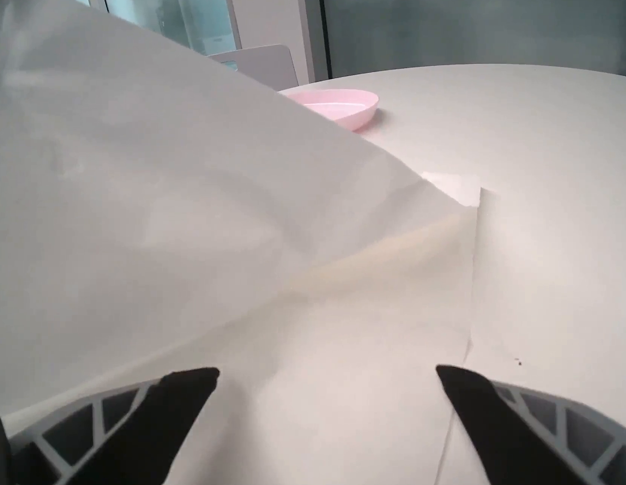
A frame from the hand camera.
- Which has the lower depth value, the spot at column 590, row 158 or the spot at column 240, row 306?
- the spot at column 240, row 306
- Which has the lower depth value, the spot at column 331, row 409 or the spot at column 250, row 323?
- the spot at column 331, row 409
- Which has the lower depth value, the spot at column 89, row 421 or the spot at column 378, row 293?
- the spot at column 89, row 421
- Depth to the spot at column 497, row 281, please.
- 6.6in
- Any idea how far the spot at column 89, row 421 is from the spot at column 590, row 158?
- 14.1in
